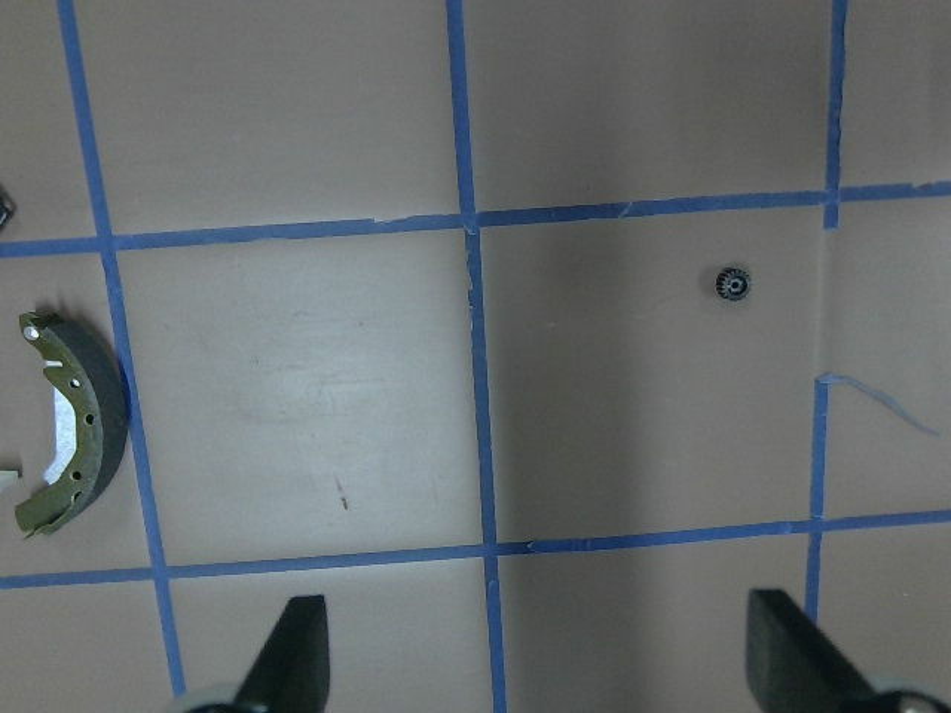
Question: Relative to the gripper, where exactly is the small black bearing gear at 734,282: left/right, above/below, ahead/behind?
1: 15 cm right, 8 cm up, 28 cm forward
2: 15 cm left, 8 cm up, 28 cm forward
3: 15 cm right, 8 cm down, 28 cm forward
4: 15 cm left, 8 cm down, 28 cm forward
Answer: 1: 15 cm right, 8 cm up, 28 cm forward

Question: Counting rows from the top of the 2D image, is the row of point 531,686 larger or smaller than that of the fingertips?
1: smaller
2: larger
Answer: 2: larger

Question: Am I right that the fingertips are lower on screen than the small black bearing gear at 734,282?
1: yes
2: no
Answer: 1: yes

